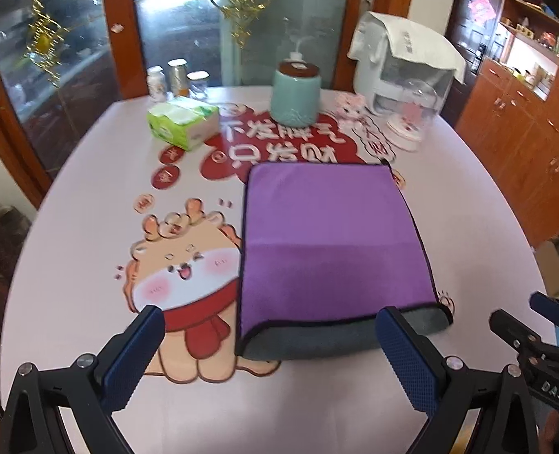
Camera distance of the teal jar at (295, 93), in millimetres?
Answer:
466 mm
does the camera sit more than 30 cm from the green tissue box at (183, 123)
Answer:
yes
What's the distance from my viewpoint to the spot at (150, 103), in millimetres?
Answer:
600 mm
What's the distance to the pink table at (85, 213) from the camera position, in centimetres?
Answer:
35.9 cm
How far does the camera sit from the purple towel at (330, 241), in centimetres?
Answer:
36.0 cm
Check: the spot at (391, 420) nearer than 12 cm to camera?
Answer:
no
